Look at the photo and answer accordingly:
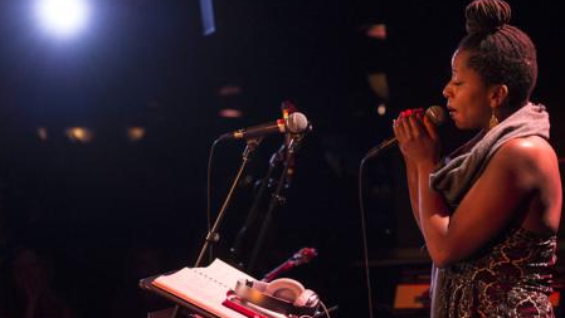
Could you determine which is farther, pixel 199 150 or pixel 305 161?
pixel 199 150

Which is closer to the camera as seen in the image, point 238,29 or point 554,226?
point 554,226

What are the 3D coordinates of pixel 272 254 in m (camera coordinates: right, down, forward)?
(-0.07, 0.65, 5.17)

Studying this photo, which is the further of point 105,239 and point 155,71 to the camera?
point 155,71

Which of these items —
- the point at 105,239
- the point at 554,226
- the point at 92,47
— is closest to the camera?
the point at 554,226

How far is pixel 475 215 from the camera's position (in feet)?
5.62

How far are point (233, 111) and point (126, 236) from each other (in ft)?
20.0

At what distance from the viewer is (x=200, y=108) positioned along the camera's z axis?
36.3 ft

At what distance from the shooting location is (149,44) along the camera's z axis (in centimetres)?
925

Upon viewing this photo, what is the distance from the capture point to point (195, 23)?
8.68 m

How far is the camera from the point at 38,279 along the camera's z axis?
15.5 ft

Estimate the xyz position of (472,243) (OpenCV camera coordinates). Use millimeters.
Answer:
(435, 193, 1716)

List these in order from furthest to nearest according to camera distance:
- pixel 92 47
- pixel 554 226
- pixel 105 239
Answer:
pixel 92 47, pixel 105 239, pixel 554 226

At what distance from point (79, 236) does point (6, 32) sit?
2.94 meters

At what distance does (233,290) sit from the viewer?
7.22ft

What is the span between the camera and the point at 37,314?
4.65 meters

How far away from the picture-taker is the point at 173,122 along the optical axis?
38.3ft

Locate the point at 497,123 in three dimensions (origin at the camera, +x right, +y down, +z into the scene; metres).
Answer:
(0.52, -0.09, 1.83)

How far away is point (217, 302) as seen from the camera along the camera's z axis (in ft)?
7.02

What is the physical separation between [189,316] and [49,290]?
8.19ft

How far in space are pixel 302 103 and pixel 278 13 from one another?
1.92 meters

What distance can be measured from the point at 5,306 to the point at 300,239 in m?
2.04

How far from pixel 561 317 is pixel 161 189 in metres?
5.93
